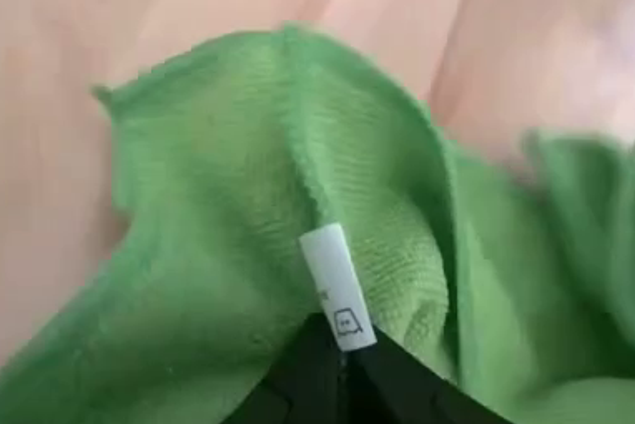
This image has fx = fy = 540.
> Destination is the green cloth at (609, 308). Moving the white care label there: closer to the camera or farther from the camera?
farther
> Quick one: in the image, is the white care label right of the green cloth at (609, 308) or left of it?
left
